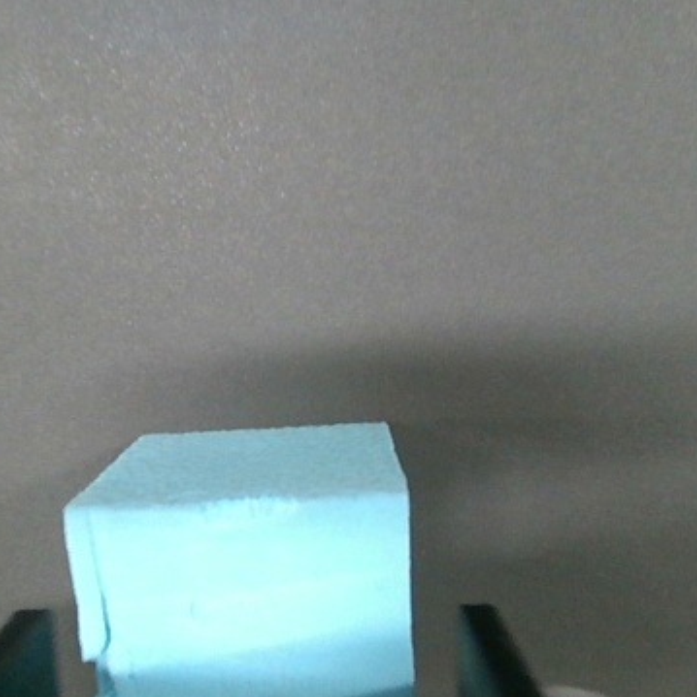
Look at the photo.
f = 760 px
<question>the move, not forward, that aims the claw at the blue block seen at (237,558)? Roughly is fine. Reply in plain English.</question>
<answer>Go 1mm to the left and 37mm up.</answer>
